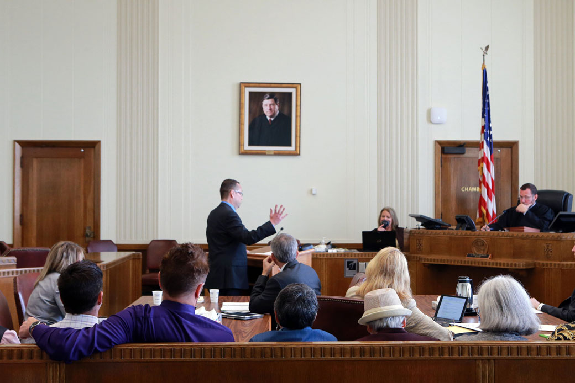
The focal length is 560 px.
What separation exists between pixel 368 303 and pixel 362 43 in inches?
271

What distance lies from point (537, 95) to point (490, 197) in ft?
8.08

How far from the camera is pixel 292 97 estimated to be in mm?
8648

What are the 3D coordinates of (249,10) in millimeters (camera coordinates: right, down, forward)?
(-586, -2800, 8695)

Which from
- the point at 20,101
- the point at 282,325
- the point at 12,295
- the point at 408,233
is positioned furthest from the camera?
the point at 20,101

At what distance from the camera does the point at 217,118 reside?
8.65m

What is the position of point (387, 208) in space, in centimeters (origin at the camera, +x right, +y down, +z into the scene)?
(137, 24, 768)

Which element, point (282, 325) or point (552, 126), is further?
point (552, 126)

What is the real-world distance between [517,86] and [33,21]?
295 inches

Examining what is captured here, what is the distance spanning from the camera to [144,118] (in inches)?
338

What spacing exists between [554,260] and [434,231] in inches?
48.8

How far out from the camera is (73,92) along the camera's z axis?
8.57 meters

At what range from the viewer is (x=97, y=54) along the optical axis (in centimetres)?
859

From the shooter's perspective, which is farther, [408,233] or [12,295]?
[408,233]

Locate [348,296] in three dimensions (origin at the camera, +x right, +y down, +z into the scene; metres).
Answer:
(0.38, 0.65, 3.51)

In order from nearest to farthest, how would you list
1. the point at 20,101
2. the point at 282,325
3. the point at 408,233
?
1. the point at 282,325
2. the point at 408,233
3. the point at 20,101

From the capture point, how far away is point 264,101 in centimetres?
861

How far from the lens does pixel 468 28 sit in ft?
28.7

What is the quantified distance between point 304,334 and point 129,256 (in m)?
4.45

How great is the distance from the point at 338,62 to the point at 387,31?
91 cm

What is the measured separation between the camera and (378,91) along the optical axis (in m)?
8.71

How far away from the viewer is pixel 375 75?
8.73 meters

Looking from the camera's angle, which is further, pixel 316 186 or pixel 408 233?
pixel 316 186
